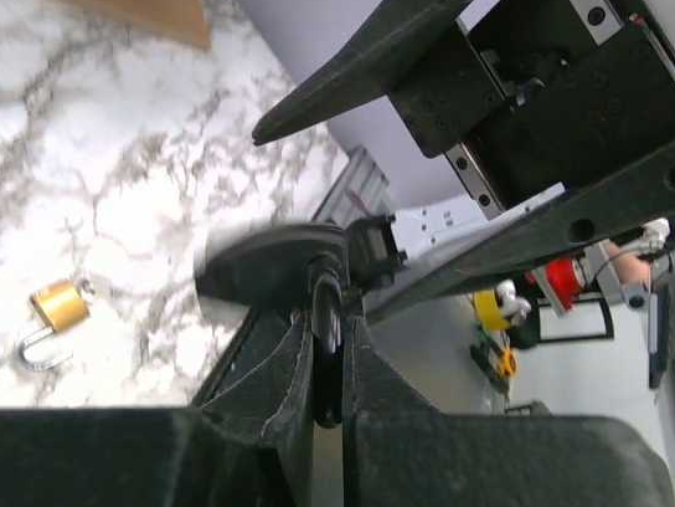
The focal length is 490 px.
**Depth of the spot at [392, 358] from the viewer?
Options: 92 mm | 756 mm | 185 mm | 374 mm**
756 mm

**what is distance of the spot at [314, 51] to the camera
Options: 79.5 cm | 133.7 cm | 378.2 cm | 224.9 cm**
79.5 cm

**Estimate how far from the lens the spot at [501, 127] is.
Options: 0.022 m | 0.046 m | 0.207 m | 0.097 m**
0.207 m

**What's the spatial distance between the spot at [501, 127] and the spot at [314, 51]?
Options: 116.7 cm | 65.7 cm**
65.7 cm

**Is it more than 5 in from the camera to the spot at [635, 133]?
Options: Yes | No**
Yes

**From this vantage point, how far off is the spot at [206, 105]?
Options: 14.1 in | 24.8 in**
24.8 in

